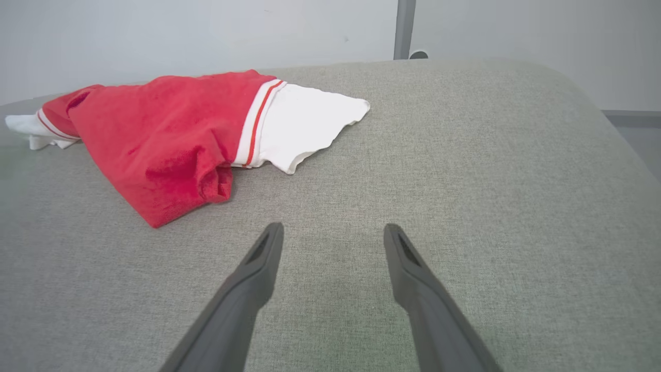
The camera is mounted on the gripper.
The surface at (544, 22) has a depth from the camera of 51.4 cm.
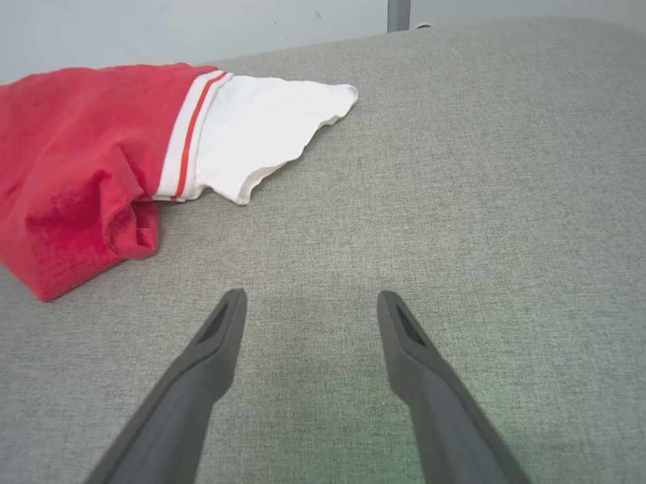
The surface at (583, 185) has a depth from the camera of 18.9 cm.
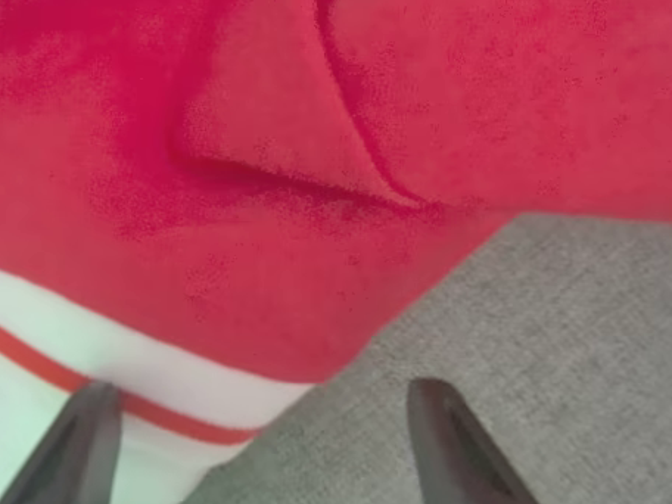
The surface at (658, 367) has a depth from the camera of 15.8 cm.
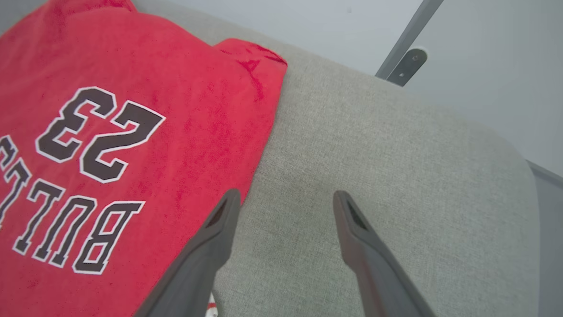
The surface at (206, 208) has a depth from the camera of 21.4 cm.
